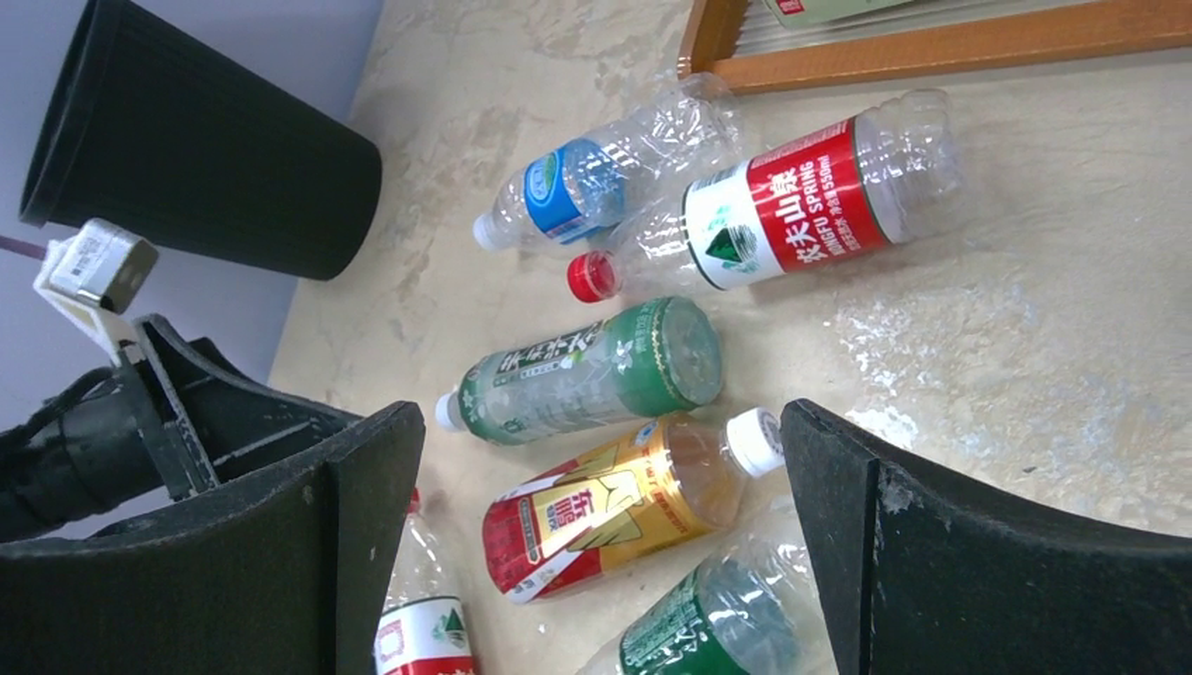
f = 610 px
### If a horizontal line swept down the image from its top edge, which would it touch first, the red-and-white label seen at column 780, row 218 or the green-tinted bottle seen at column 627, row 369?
the red-and-white label

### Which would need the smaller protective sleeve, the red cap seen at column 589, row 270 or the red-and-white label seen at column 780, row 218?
the red cap

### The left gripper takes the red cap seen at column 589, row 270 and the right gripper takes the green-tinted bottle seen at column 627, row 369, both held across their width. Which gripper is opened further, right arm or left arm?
right arm

